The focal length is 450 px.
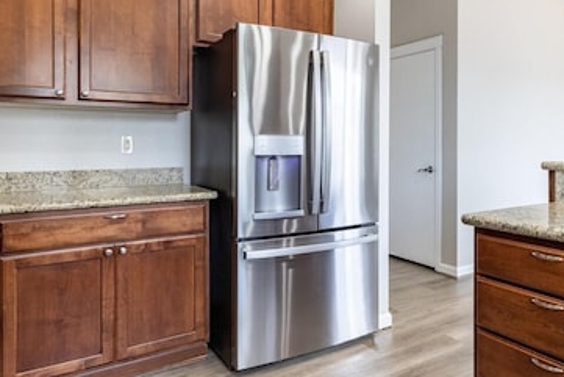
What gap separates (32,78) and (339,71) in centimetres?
157

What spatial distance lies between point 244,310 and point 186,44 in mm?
1544

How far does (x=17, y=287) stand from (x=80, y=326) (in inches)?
13.0

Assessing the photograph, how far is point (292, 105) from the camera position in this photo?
2445 millimetres

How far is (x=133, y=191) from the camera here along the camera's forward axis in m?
2.64

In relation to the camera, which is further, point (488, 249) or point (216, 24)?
point (216, 24)

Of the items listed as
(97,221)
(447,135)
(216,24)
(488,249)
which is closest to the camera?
(488,249)

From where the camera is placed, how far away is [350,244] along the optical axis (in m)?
2.67

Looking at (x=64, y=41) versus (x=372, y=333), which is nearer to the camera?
(x=64, y=41)

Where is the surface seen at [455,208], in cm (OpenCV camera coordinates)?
(158, 18, 398)

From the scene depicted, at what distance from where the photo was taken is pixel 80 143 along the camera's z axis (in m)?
2.82

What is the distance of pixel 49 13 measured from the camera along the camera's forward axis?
237cm

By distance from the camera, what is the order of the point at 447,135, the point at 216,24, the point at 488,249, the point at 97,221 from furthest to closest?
the point at 447,135
the point at 216,24
the point at 97,221
the point at 488,249

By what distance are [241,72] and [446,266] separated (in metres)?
2.80

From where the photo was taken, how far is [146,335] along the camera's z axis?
2.46 m

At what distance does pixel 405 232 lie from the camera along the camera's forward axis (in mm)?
4590

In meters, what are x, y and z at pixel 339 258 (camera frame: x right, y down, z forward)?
(0.35, 0.40, 2.65)

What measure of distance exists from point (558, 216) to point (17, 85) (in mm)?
2499

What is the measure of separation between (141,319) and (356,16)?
7.37 feet

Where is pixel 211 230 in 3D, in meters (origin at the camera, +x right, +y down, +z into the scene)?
(-0.38, 0.23, 2.65)

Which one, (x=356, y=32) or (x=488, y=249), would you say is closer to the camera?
(x=488, y=249)

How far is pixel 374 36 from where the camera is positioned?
9.25 ft

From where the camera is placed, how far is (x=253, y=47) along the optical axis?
2.33m
